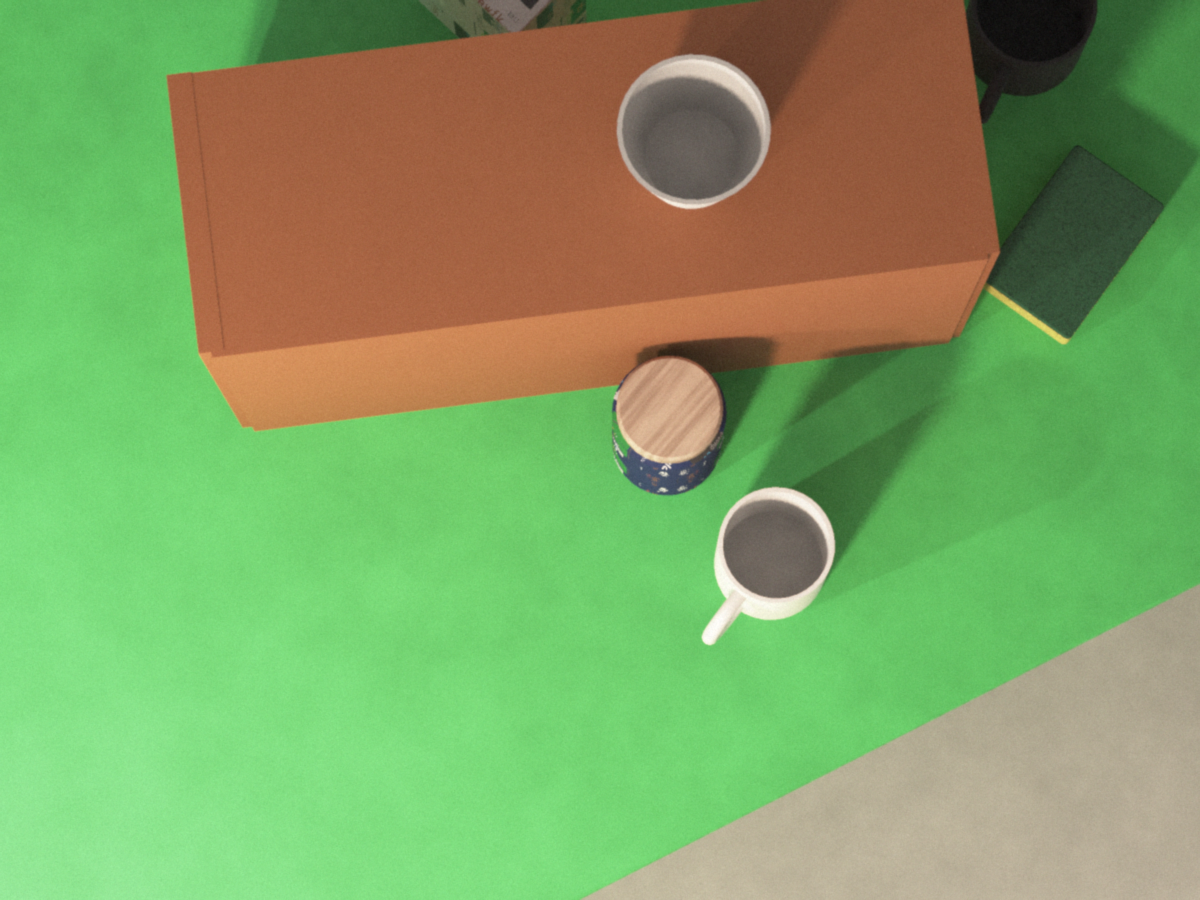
Operator: What is the depth value of the jar at (668, 425)? Round it.
Robot: Approximately 2.7 metres
Operator: How far away does the mug at (1026, 44) sit from the point where this was shot? Round it.
Robot: Approximately 2.8 metres
Operator: Guess how far the spot at (1053, 96) is from the lens. Round it.
Robot: Approximately 2.8 metres
Operator: Please tell me the depth of the spot at (526, 395) as seen from the camera. Round it.
Robot: Approximately 2.8 metres
Operator: Quick one: depth of the spot at (625, 697)? Round it.
Robot: Approximately 2.8 metres
Operator: Can you tell how far the sponge at (1071, 244) is from the camera? Round it.
Robot: Approximately 2.8 metres
